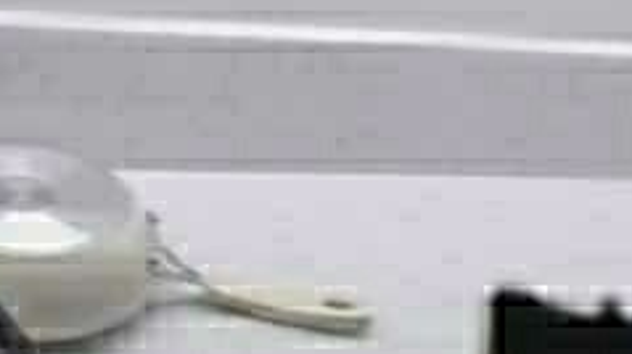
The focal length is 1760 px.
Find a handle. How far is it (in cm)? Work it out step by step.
Pixel: (297, 307)
Edge pixels: (206, 290), (370, 320)
Apparent span = sqrt((370 - 206)^2 + (320 - 290)^2) = 167 px
Physical span ≈ 7.9 cm
Distance from the camera = focal length * physical span / apparent span = 1760 * 7.9 / 167 = 83.3 cm
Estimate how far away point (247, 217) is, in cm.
88.4
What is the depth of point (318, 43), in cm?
93.1
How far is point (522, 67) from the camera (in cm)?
99.3
